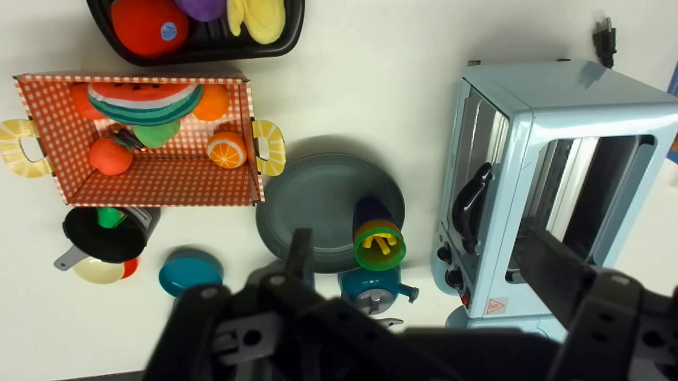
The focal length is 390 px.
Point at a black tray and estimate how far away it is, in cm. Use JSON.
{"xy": [212, 56], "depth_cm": 50.8}
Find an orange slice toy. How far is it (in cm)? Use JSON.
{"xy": [227, 150], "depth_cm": 55.7}
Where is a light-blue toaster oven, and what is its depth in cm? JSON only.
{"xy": [582, 84], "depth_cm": 46.0}
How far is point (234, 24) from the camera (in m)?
0.452
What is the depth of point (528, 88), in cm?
45.4
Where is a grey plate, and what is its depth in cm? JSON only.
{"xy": [317, 196], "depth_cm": 65.5}
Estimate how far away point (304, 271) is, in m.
0.129
